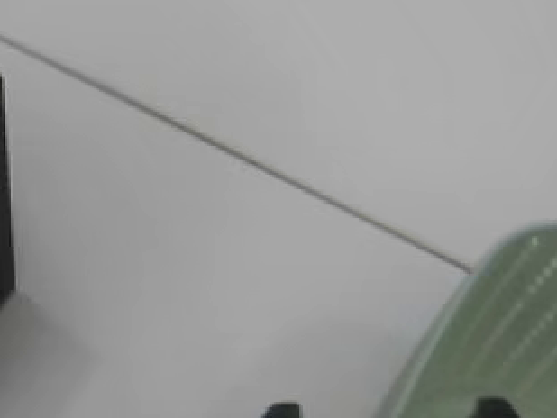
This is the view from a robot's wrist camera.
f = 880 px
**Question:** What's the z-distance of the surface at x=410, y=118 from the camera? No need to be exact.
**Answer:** 14in

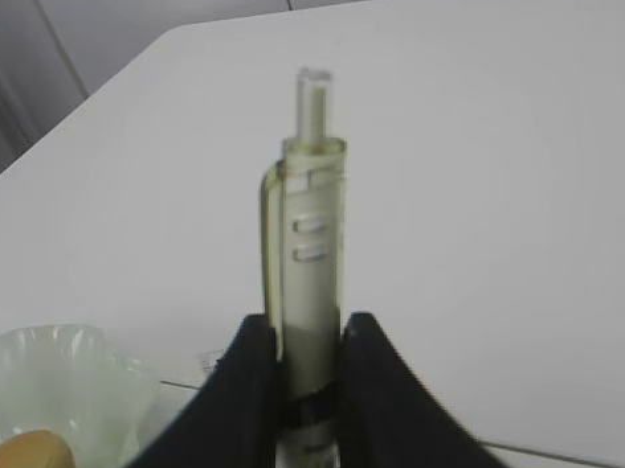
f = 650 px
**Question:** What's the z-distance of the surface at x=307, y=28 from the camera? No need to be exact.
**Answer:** 33in

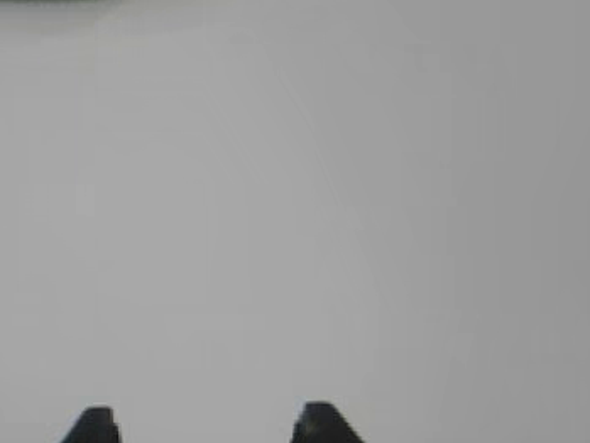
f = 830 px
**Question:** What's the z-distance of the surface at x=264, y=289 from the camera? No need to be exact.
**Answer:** 15in

